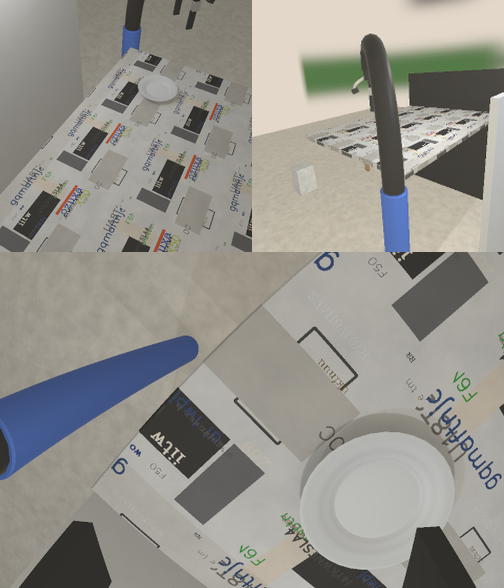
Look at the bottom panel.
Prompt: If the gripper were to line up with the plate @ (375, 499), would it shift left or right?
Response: Right

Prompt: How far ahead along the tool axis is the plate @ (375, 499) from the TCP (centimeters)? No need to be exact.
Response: 22 centimeters

